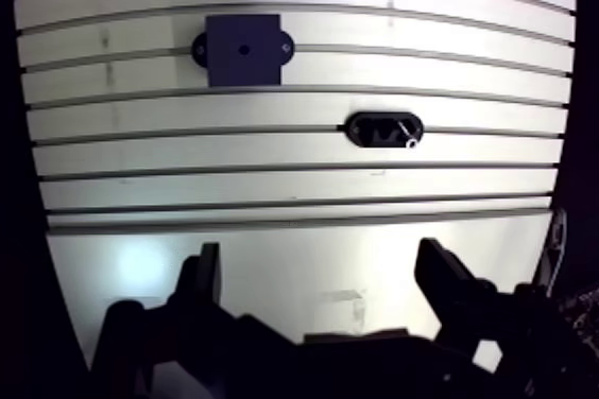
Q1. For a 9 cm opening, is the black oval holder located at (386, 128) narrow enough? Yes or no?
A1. Yes.

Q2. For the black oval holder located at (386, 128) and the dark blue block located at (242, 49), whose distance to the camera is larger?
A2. I think the black oval holder.

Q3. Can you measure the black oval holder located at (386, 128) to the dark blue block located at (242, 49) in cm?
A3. Somewhere around 21 cm.

